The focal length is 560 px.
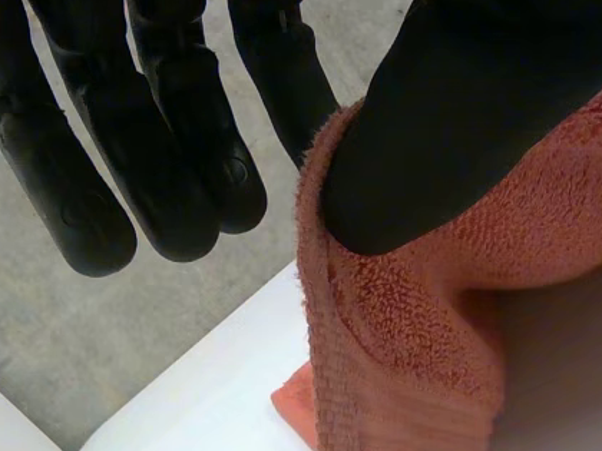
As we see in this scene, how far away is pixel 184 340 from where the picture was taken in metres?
0.682

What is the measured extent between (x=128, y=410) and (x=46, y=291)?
0.171m

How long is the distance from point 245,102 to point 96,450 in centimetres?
44.0

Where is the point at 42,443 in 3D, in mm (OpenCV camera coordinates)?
(-298, 251, 605)

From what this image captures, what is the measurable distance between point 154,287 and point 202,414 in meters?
0.195

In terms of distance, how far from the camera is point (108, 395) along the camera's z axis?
661 mm

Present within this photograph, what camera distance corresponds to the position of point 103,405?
660 mm

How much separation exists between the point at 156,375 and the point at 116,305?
0.102 m

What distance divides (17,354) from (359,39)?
0.561 metres

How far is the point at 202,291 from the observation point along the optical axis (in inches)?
26.96

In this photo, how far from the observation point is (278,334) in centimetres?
57.4

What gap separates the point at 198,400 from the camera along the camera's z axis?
55.5 cm

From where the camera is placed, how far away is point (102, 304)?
651 millimetres

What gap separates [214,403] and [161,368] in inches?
6.55

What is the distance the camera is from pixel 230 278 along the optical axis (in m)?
0.694

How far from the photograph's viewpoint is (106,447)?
23.26 inches

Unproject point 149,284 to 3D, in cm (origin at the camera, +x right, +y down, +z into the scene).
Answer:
(-18.3, 7.1, 66.5)

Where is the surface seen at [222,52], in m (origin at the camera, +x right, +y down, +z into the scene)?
(-0.092, -0.202, 0.666)
